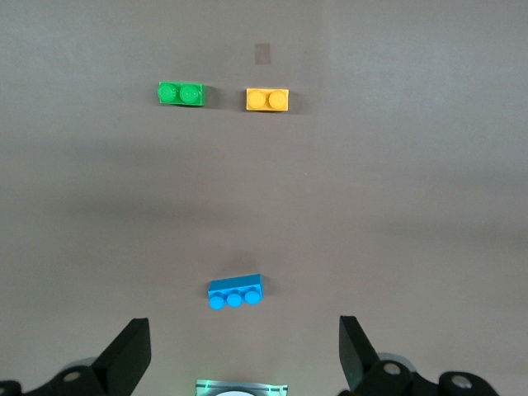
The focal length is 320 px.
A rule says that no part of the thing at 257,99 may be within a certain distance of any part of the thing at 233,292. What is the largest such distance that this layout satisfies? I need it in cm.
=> 29.2
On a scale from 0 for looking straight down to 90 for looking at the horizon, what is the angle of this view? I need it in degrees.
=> 16
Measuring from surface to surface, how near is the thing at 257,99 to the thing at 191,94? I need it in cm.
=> 6.1
